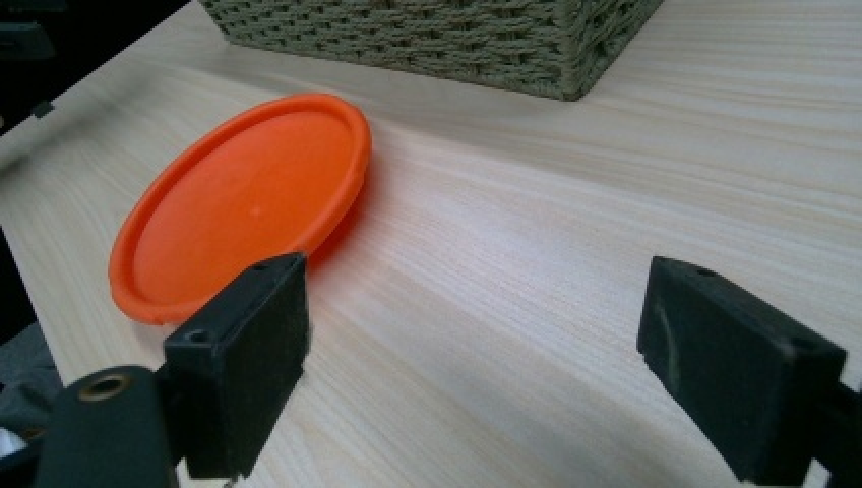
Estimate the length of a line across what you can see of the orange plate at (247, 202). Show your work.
Physical size ≈ 14.9 cm
Edge pixels: (111, 271), (369, 133)
Size in the image = √((369 − 111)² + (271 − 133)²) = 293 px
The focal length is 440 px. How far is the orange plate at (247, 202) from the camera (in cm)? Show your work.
Depth = focal length × physical size ÷ size in the image = 440 × 14.9 ÷ 293 = 22.4 cm
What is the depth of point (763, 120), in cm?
16.8
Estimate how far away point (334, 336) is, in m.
0.18
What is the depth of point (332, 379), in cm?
16.6
